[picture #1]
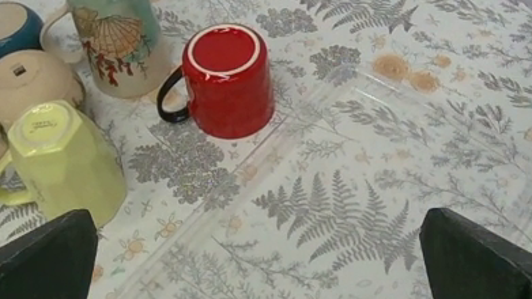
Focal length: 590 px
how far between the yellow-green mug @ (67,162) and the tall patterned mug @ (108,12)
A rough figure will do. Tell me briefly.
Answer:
Around 0.16m, point to point.
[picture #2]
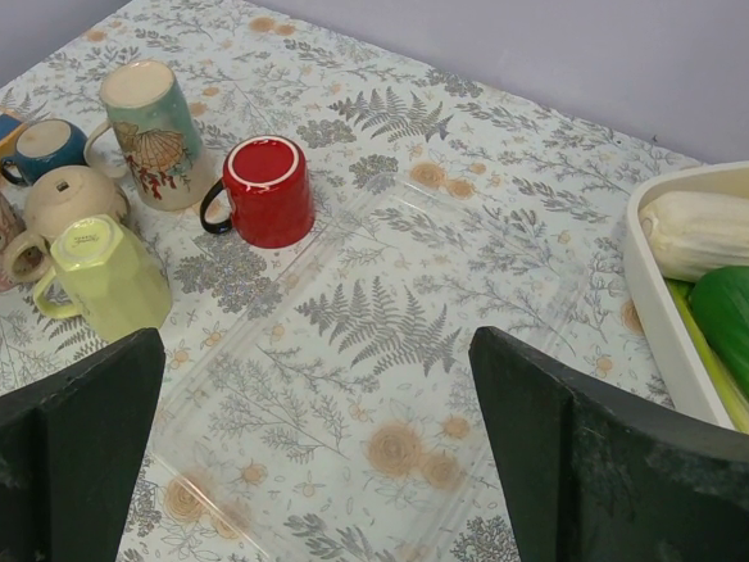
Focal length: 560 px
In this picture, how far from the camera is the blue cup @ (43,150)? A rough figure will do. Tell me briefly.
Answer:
0.61m.
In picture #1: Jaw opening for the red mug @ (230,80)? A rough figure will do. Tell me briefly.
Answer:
Approximately 0.10m.
